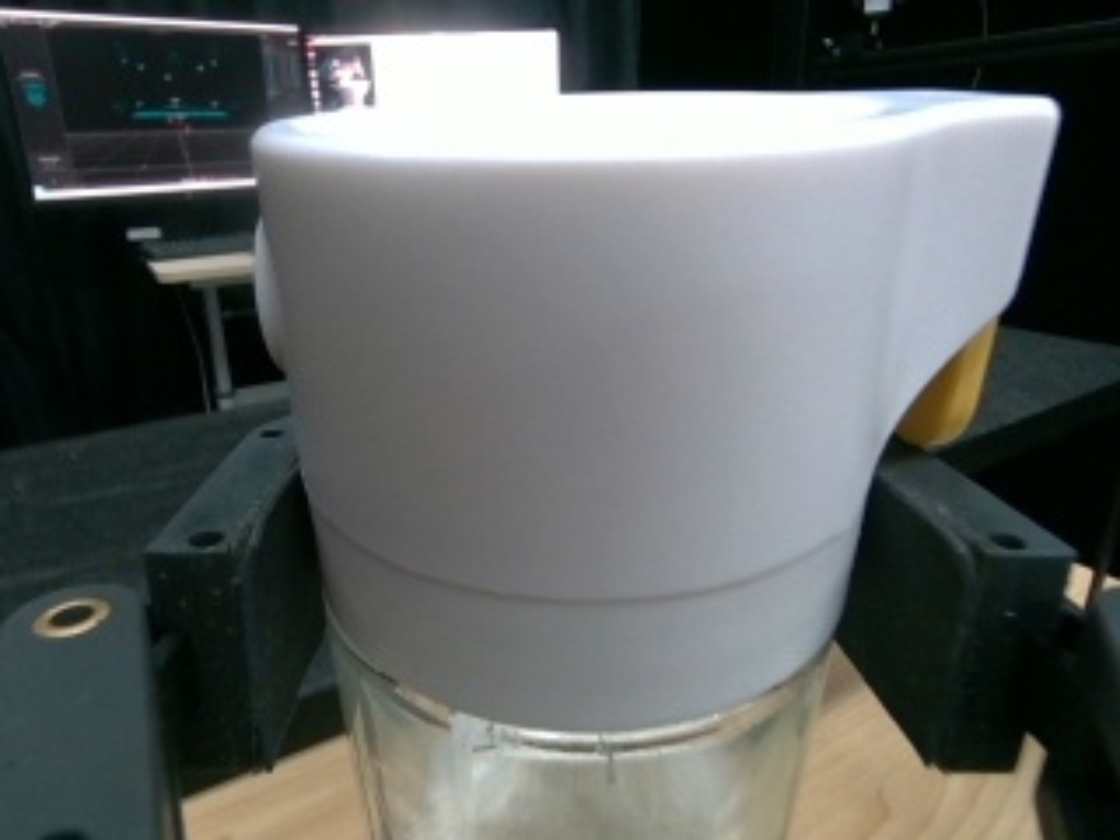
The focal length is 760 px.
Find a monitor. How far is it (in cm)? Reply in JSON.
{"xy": [148, 96], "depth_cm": 157.5}
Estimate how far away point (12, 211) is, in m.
1.73
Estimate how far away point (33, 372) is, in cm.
182.6
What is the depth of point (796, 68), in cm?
144.5
